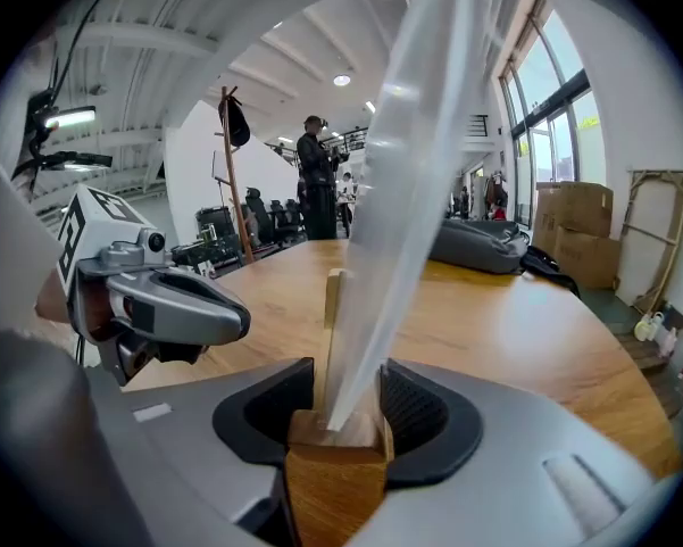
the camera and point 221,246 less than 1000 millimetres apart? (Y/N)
N.
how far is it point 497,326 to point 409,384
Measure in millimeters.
213 millimetres.
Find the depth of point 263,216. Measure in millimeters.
2250 millimetres.
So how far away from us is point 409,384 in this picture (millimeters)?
71 millimetres.
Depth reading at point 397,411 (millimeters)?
78 millimetres.
